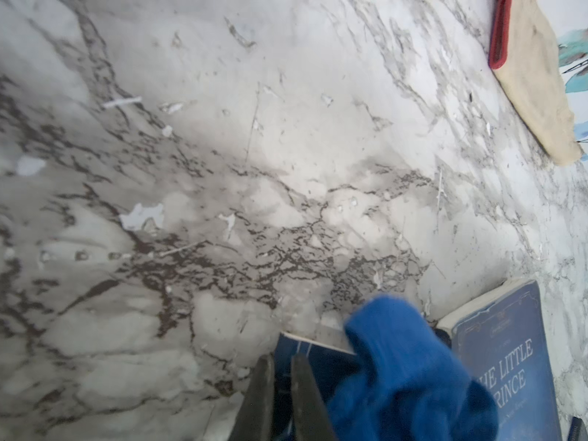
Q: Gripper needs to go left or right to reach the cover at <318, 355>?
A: Right, that's it.
